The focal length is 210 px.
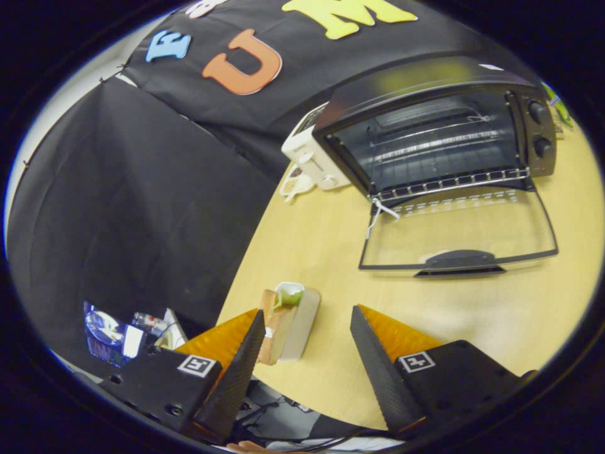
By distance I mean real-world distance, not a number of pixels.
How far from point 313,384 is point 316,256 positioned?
27.3 cm

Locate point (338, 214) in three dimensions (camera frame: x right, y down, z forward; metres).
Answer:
(0.072, -0.030, 0.414)

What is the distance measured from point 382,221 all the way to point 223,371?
0.33 metres

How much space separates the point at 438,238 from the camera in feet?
0.81

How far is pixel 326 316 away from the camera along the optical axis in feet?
1.00

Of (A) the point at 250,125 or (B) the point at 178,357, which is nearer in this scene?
(B) the point at 178,357

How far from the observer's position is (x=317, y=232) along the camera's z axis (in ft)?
1.39

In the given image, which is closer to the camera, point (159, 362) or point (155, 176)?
point (159, 362)

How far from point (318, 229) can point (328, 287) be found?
0.15 meters

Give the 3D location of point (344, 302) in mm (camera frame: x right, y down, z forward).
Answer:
(65, 135, 299)

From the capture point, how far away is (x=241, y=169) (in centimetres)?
82.6

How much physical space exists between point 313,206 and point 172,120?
29.52 inches

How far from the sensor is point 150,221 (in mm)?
618

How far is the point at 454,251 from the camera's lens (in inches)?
8.69

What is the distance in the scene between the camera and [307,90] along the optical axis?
51.8 centimetres

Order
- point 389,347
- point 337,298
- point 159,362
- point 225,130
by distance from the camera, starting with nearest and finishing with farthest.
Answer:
1. point 159,362
2. point 389,347
3. point 337,298
4. point 225,130

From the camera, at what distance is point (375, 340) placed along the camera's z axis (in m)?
0.09

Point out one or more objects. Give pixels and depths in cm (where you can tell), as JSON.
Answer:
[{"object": "bench", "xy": [333, 252], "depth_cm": 36.9}, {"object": "oven", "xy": [434, 135]}, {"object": "white toaster", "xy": [308, 154], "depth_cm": 37.4}]
